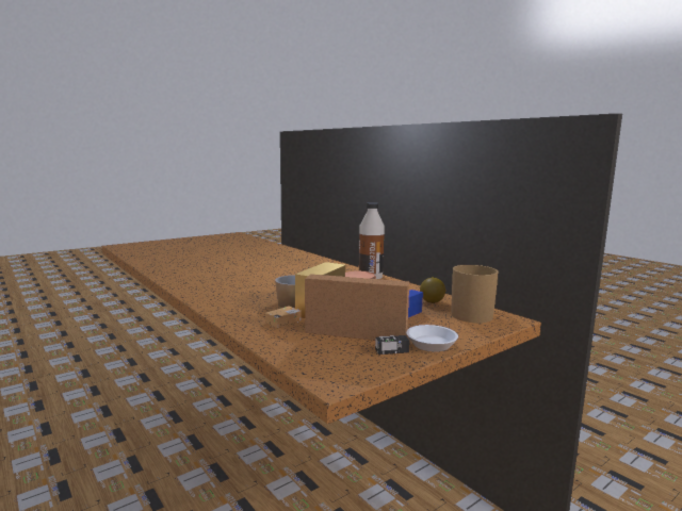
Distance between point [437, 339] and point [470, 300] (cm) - 13.4 cm
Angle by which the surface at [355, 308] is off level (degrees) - 90 degrees
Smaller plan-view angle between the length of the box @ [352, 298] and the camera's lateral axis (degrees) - 14 degrees
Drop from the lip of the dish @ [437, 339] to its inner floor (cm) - 1.5 cm
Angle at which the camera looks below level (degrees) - 12 degrees
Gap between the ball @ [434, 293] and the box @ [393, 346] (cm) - 24.1 cm
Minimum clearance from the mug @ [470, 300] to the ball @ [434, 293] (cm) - 3.7 cm
